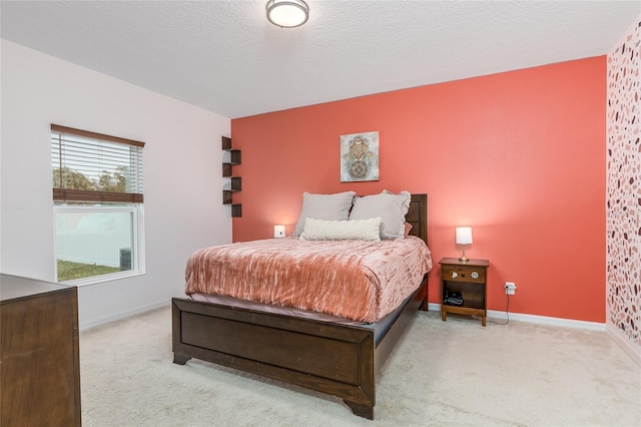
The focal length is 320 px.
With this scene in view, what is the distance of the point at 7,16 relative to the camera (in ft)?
7.34

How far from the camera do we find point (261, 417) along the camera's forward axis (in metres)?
1.72

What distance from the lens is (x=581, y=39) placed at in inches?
102

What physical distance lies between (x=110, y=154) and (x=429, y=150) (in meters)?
3.34

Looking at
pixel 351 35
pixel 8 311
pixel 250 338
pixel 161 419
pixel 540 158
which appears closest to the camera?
pixel 8 311

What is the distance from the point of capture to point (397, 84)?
3.51m

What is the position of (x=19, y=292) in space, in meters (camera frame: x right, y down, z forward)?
(-1.02, 0.27, 1.10)

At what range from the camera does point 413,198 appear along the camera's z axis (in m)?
3.59

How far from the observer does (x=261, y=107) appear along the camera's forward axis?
4289mm

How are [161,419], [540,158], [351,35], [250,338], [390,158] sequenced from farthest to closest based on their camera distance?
[390,158]
[540,158]
[351,35]
[250,338]
[161,419]

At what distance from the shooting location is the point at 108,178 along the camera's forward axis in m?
3.29

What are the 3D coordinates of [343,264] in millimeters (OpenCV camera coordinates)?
(131, 293, 1881)

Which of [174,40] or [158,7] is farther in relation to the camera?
[174,40]

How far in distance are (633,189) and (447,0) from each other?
1930mm

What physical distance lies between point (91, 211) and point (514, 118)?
425cm

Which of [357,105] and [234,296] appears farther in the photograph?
[357,105]

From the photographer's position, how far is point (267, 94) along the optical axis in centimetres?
380

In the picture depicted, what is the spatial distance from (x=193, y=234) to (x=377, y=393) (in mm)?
3115

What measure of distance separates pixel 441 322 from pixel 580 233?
150 centimetres

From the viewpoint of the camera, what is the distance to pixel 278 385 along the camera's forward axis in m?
2.04

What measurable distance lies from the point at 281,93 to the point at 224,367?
114 inches

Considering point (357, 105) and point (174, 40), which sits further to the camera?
point (357, 105)

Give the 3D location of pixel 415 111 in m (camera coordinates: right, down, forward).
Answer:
(1.05, -1.13, 3.59)
